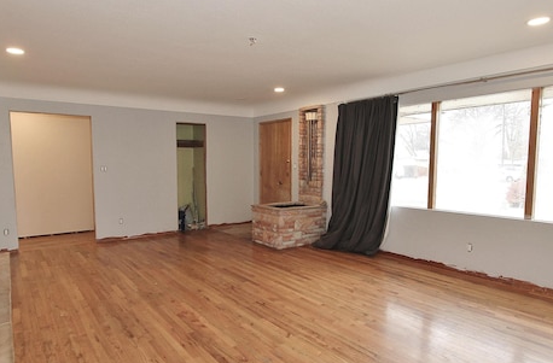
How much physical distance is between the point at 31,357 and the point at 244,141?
569 cm

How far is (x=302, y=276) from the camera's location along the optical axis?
412cm

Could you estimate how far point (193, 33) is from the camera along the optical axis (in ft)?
10.2

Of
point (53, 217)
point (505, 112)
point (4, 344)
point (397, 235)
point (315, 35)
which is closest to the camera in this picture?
point (4, 344)

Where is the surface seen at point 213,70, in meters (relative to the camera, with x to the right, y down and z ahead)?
(-0.77, -1.33, 4.38)

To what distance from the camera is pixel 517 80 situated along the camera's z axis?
3908 millimetres

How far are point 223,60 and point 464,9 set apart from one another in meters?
2.31

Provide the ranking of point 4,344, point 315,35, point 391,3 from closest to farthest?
point 4,344 < point 391,3 < point 315,35

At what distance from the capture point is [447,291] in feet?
12.2

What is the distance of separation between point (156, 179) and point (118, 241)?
4.14 feet

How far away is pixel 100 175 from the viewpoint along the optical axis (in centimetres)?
580

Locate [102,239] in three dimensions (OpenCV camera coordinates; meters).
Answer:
(-2.90, 0.97, 5.84)

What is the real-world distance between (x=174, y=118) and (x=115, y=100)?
104 centimetres

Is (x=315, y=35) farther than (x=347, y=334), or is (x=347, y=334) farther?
(x=315, y=35)

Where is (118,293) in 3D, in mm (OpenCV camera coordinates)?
(-1578, 1125, 3500)

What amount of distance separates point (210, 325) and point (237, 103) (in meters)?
4.90

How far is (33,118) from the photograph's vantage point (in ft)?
19.9

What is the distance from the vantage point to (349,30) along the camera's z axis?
313cm

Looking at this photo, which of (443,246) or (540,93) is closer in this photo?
(540,93)

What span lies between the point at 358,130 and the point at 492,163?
179cm

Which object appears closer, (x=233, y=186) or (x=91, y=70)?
(x=91, y=70)

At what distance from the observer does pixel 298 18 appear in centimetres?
285

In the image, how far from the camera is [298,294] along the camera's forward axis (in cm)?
355
